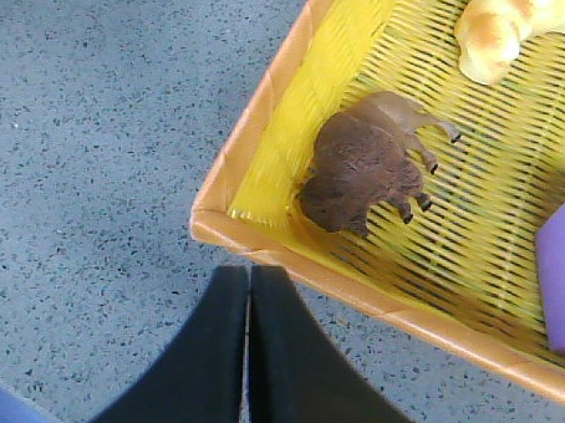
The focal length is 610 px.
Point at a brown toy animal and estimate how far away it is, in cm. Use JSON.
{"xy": [365, 168], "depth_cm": 28.7}
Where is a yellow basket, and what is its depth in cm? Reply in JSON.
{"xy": [290, 125], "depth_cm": 28.2}
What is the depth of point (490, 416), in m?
0.282
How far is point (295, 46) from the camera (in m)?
0.276
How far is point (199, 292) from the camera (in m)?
0.301
